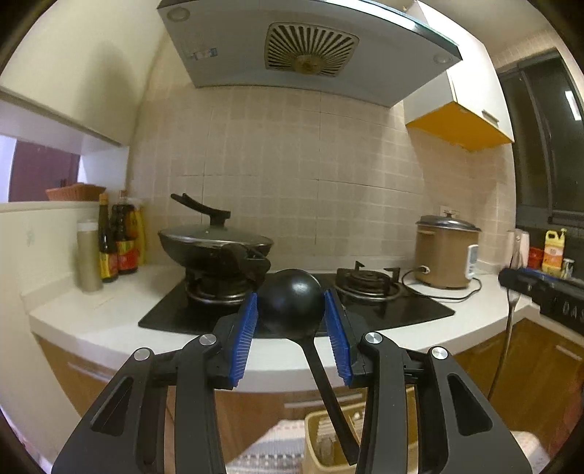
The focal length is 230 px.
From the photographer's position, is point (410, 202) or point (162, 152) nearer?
point (162, 152)

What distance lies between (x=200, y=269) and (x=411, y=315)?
510 mm

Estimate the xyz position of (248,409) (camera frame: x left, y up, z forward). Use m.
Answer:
(0.077, -0.299, 0.313)

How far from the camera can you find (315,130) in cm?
83.5

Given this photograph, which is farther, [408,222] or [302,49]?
[408,222]

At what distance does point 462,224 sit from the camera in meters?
0.601

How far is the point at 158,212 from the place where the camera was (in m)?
0.793

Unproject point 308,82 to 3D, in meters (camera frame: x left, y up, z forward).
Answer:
(-0.071, 0.659, 0.757)

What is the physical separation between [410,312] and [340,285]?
0.727 feet

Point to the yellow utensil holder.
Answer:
[330, 434]

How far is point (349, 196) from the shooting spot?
890mm

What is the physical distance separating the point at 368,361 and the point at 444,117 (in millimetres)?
1053

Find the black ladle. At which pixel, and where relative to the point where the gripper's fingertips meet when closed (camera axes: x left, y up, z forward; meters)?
(291, 303), offset (0.000, 0.003, -0.018)

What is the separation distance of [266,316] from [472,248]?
0.794 m

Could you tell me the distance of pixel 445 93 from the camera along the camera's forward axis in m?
0.569

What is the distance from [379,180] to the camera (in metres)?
0.899

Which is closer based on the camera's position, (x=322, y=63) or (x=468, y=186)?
(x=322, y=63)

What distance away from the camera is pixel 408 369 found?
65 millimetres

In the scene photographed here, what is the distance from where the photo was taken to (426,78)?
54.5 cm
